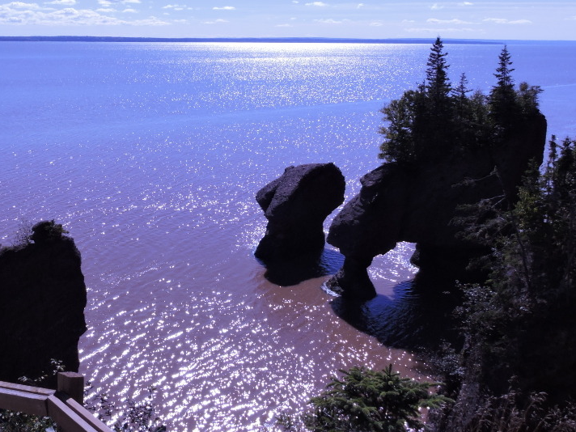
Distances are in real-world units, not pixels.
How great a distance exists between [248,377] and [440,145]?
13825 mm

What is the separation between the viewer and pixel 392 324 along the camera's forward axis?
2554cm

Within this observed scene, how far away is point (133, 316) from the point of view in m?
24.3

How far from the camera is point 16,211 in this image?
115ft

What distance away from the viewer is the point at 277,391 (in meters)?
19.6

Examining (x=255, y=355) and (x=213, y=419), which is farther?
(x=255, y=355)

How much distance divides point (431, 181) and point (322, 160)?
76.3 ft

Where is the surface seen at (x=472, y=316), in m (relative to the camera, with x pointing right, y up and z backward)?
(4.61, -2.53, -16.36)

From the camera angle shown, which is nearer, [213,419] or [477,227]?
[213,419]

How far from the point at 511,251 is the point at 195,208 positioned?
23.8 metres

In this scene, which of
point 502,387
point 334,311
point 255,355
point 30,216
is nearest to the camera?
point 502,387

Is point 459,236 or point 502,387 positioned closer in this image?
point 502,387

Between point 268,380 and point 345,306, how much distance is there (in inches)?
285

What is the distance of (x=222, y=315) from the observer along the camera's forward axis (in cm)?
2530

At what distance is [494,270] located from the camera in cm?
1821

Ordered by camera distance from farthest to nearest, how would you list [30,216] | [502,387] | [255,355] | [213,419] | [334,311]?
[30,216] → [334,311] → [255,355] → [213,419] → [502,387]

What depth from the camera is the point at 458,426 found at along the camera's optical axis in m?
14.3

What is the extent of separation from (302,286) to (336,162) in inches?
935

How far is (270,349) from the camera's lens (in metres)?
22.4

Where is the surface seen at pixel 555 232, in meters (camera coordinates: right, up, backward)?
(6.95, -0.44, -17.19)

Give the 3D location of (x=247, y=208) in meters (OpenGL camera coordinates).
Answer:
(-2.48, 0.47, -39.34)

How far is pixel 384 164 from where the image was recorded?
94.6ft

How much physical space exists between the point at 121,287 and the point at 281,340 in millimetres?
7727
